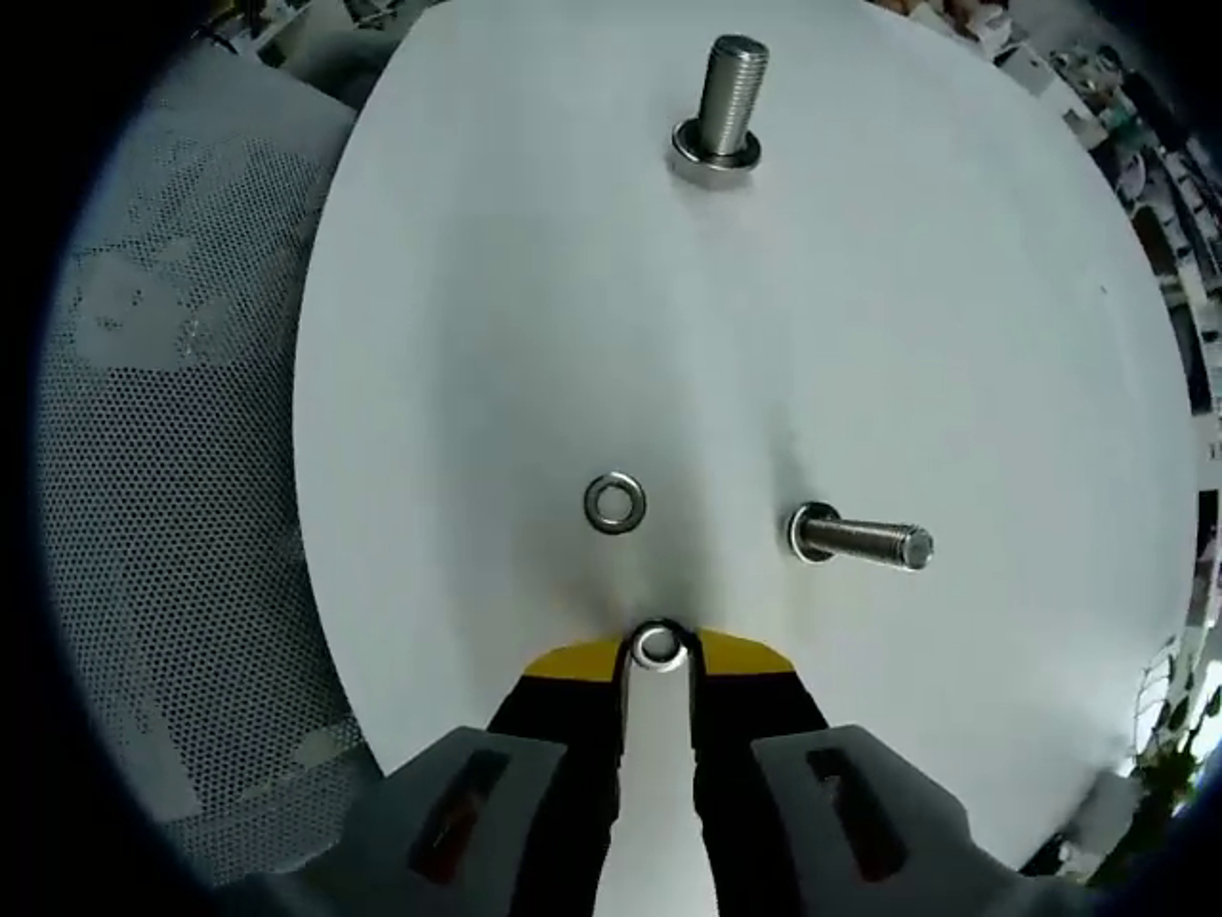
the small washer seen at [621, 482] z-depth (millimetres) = 128
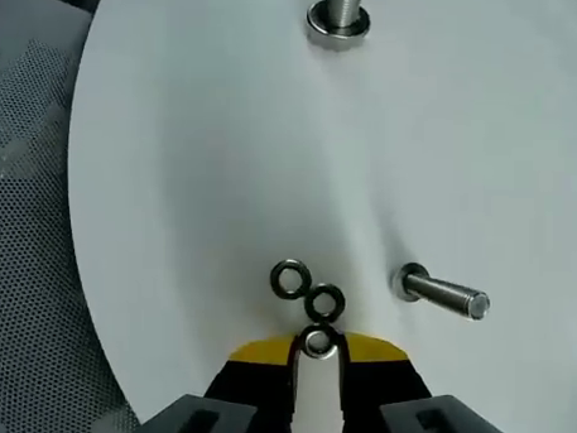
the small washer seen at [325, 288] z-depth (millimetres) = 124
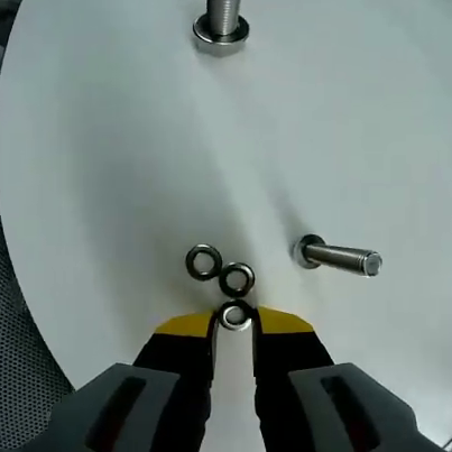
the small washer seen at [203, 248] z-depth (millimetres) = 124
